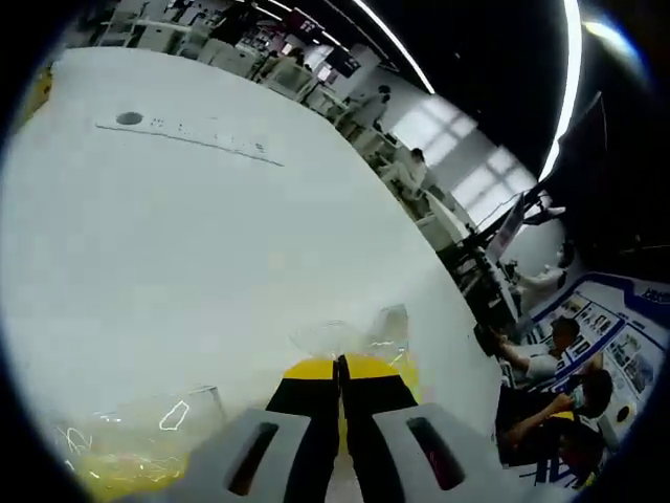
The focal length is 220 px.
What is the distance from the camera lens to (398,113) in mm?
4692

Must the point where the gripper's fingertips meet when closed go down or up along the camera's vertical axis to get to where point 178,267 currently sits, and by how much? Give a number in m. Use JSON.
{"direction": "up", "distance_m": 0.039}

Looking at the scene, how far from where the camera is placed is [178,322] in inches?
4.16

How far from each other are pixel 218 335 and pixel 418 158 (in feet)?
13.109

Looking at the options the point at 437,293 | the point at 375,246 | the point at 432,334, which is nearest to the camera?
the point at 432,334

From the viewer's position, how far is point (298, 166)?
36.0 cm

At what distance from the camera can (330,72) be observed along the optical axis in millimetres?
2661

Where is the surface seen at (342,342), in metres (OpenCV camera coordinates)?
(0.003, 0.079, 0.184)

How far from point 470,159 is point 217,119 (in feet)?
16.285

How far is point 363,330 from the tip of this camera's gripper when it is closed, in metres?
0.096

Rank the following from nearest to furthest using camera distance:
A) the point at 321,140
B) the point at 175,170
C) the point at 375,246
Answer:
the point at 175,170 → the point at 375,246 → the point at 321,140

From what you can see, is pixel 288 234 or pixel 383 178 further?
pixel 383 178

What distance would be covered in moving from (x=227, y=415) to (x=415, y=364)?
0.692 ft

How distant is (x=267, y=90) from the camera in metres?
0.628

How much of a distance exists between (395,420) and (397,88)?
21.514 feet

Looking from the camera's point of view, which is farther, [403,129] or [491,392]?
[403,129]

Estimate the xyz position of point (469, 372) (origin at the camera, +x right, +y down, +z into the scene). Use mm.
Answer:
(233, 216, 304)

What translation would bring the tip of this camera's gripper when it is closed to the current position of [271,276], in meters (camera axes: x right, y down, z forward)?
(-0.055, -0.030, 0.058)

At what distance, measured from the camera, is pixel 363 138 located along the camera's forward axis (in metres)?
3.610

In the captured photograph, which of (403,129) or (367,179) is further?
(403,129)

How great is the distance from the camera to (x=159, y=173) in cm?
15.2

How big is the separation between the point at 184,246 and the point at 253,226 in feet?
0.248

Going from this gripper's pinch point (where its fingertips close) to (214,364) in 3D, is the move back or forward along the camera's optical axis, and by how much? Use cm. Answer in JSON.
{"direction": "back", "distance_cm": 1.8}

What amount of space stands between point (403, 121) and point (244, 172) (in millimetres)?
5636

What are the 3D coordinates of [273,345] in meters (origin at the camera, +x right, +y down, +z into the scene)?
(-0.047, 0.066, 0.143)

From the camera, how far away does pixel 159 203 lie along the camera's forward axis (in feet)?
0.455

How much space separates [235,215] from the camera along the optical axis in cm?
19.5
